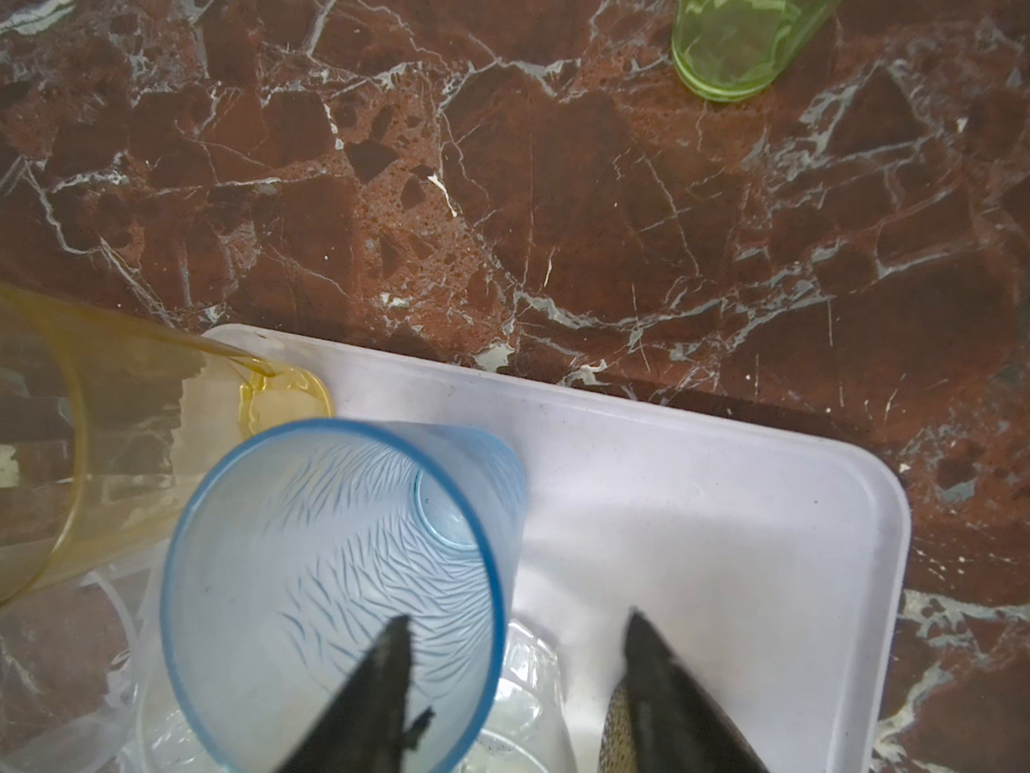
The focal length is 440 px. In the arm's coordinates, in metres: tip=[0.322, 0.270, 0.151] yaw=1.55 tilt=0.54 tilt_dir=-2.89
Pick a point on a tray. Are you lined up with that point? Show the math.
Tray: pixel (732, 527)
Where the gripper would land: (508, 635)
Offset right in the image ≈ 0.092 m
Offset up in the image ≈ -0.009 m (as if seen from straight overhead; perspective puts the point's pixel above the landing spot)
Image right, in the arm's axes = (cos(yaw), sin(yaw)) = (cos(1.55), sin(1.55)) = (0.021, 1.000)
Image up, in the arm's axes = (-sin(yaw), cos(yaw)) = (-1.000, 0.021)
Move = offset right * image right + offset up * image up = 0.092 * (0.021, 1.000) + (-0.009) * (-1.000, 0.021) = (0.011, 0.092) m
Goal = tip + move = (0.322, 0.270) + (0.011, 0.092) = (0.333, 0.362) m
Length of the move = sqrt(0.011^2 + 0.092^2) = 0.093 m
Lined up (within 0.02 m)? 0.093 >= 0.02, so no
